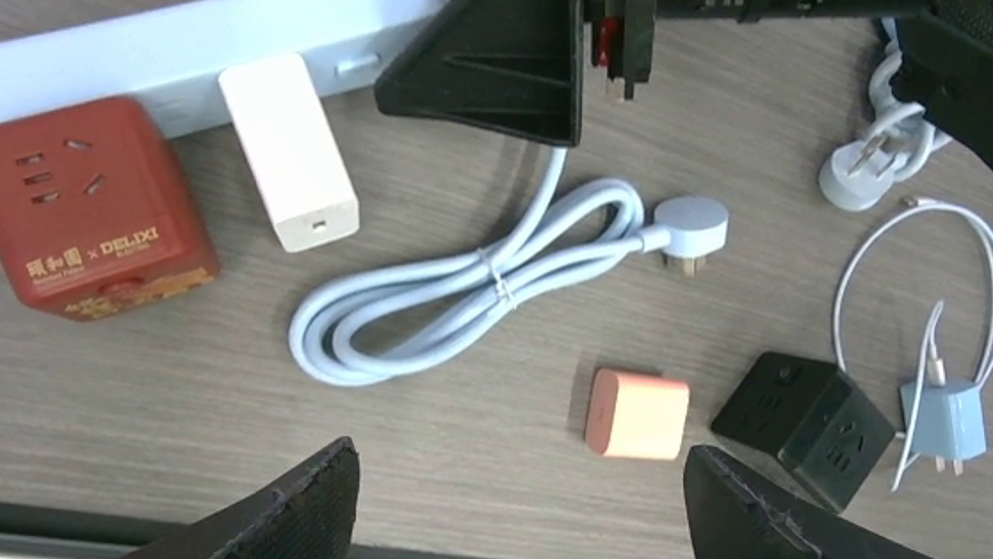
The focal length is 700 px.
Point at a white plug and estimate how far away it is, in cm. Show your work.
Location: (289, 146)
Edges: (249, 166), (331, 135)
Apparent span = √((331 - 249)² + (166 - 135)²) = 88 px
Actual span ≈ 3.0 cm
Distance from the camera = focal length · actual span / apparent span = 700 · 3.0 / 88 = 23.9 cm
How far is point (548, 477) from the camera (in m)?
0.364
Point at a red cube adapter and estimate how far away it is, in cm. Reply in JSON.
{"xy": [96, 230], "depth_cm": 21.8}
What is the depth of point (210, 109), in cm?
26.2
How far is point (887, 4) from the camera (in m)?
0.229
